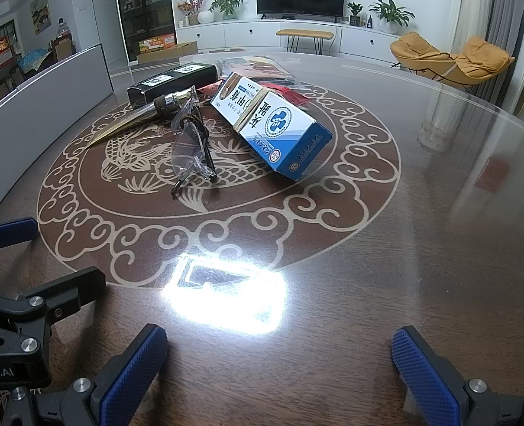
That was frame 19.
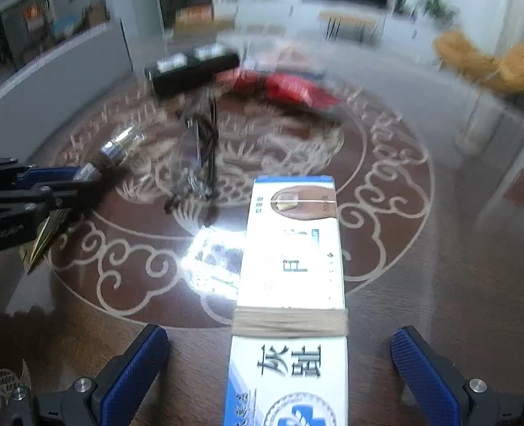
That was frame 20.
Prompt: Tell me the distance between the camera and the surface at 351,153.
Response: 20.4 cm

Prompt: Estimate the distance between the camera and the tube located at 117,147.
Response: 21.0 cm

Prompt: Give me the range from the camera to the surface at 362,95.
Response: 27.9 cm

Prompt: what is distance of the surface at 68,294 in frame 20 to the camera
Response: 13.4 cm

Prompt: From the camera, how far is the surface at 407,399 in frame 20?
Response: 8.9 cm

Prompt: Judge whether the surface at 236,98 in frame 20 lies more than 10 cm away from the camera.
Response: yep

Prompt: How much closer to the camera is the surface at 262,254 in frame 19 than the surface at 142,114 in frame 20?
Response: 12.1 cm

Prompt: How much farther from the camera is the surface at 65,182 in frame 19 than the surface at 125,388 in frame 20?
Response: 15.0 cm

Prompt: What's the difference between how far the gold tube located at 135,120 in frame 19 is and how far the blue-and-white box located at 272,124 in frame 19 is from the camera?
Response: 8.1 cm

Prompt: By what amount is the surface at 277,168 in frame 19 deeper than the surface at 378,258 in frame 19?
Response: 3.0 cm

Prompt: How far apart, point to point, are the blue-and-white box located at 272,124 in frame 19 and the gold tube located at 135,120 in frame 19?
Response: 17.5 cm

